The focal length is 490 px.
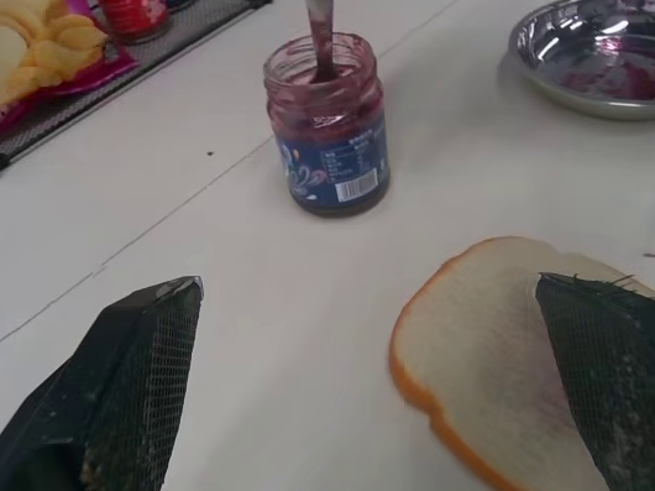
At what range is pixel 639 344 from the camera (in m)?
0.069

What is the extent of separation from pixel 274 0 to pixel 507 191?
1.149ft

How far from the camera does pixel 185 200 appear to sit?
304 millimetres

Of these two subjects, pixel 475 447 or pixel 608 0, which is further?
pixel 608 0

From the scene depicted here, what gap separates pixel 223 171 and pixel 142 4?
0.242 meters

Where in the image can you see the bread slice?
(515, 371)

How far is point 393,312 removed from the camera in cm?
22.5

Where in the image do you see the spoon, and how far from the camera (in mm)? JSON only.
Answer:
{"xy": [319, 17], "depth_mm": 209}

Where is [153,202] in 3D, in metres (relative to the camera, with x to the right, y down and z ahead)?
(-0.109, -0.027, 0.309)

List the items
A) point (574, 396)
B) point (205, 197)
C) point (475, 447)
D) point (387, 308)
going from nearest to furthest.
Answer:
point (574, 396) < point (475, 447) < point (387, 308) < point (205, 197)

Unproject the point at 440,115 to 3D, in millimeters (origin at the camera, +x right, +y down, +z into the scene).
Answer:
(73, -84, 319)

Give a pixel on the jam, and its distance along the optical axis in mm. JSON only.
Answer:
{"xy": [328, 123], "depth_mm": 224}

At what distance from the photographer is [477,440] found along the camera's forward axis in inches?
6.71

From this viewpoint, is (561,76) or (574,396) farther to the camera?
(561,76)

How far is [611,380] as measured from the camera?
7.7 cm

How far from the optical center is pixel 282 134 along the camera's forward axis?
0.234 meters

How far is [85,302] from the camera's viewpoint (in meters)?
0.261

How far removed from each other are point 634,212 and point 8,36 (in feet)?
1.355

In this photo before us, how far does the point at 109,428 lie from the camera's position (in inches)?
2.40

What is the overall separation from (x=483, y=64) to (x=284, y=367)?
264mm
